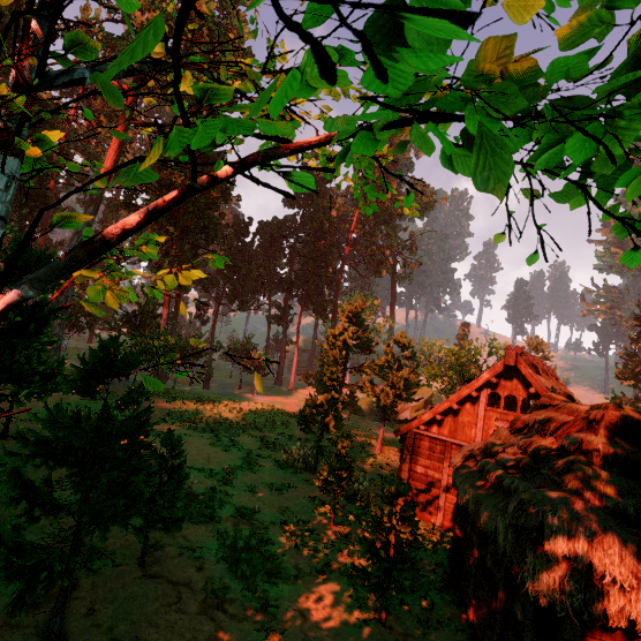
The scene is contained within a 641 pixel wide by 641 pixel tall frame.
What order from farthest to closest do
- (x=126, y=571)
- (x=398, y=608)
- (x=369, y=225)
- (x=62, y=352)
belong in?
(x=369, y=225) > (x=62, y=352) > (x=398, y=608) > (x=126, y=571)

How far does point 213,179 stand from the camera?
3366 mm

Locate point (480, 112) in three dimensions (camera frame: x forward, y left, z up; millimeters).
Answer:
(3010, -1294, 1703)

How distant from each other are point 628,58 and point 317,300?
171 feet

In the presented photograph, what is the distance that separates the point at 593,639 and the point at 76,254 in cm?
976

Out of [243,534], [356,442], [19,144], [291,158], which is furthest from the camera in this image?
[356,442]

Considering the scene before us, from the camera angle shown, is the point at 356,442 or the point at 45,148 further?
the point at 356,442

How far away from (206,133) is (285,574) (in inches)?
506

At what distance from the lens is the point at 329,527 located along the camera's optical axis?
14998 mm

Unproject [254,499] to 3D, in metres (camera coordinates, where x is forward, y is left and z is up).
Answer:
(16.32, 2.95, -7.82)

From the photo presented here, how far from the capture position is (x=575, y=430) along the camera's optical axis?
8944 mm

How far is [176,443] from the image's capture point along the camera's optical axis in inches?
430

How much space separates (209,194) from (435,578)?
3520 cm

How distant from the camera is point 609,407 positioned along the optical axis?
8.42 metres

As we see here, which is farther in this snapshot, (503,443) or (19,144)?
(503,443)

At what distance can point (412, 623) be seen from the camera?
10.2m

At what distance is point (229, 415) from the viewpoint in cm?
3001

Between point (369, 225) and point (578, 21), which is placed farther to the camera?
point (369, 225)

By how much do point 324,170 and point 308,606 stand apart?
11663 mm

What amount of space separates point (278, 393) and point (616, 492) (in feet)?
141

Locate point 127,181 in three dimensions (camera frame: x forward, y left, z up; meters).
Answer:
(2.07, 1.12, 0.81)

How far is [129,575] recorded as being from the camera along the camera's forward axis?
9875 millimetres

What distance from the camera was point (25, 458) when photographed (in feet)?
22.3
